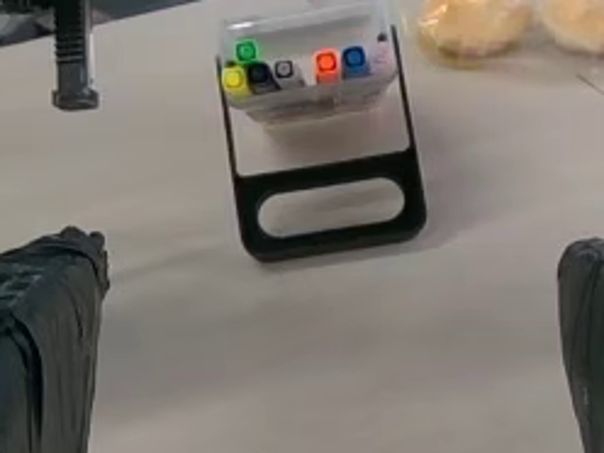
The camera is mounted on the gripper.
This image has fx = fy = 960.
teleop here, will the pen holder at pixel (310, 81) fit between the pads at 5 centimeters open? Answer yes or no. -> no
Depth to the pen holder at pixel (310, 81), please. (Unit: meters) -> 0.383 meters
